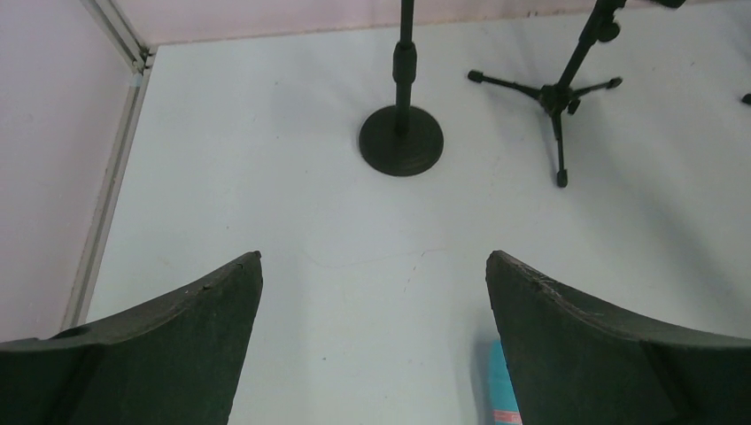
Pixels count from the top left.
In the pointing direction, the distance still to close between the jaws and the small tripod stand located at [559, 99] is 342 mm.
In the left-right direction, the small tripod stand located at [559, 99] is displaced from the claw by 234 mm to the right.
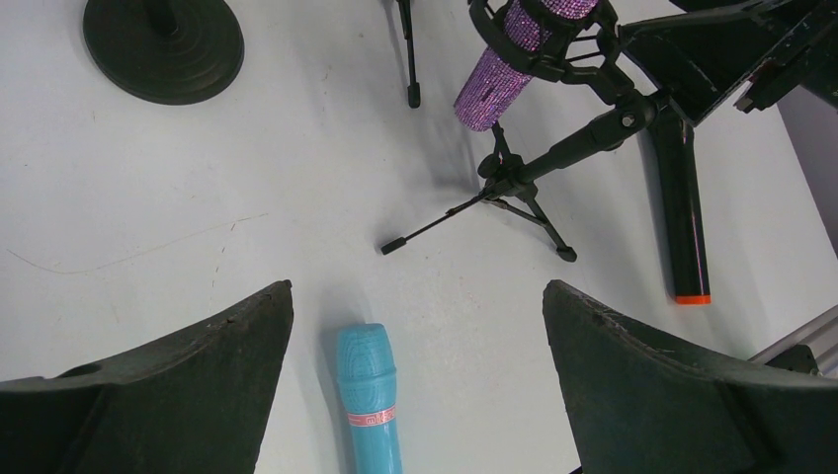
In the pointing direction, the distance still to close between the jaws and the microphone located at [365, 353] is 54 mm.
In the left-right direction, the microphone located at [365, 353] is displaced from the claw by 40 mm to the left.
